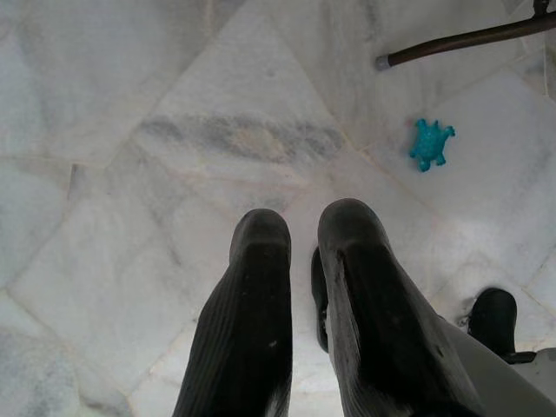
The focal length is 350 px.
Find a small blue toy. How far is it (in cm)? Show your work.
Position in the image: (427, 148)
Edge pixels: (426, 170), (437, 120)
Size in the image = √((437 − 426)² + (170 − 120)²) = 51 px
True size ≈ 9.0 cm
Distance = focal length × true size ÷ size in the image = 350 × 9.0 ÷ 51 = 61.8 cm
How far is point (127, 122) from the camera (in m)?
0.667
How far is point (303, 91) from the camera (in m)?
0.649
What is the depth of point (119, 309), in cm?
66.0
